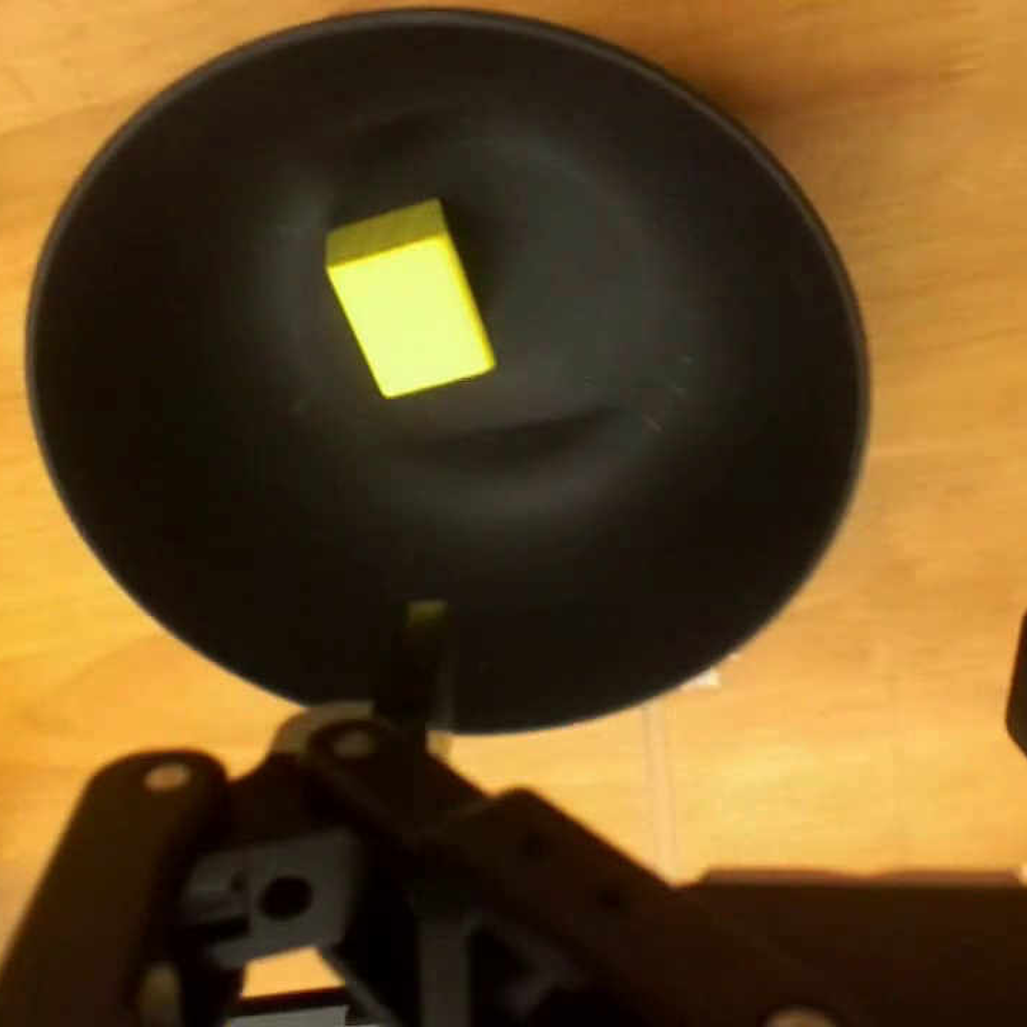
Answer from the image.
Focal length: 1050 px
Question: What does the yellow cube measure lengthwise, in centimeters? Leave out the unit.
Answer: 4.2

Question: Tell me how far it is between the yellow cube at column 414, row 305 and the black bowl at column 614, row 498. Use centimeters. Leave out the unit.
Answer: 8.3

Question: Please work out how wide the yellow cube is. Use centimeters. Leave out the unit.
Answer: 2.9

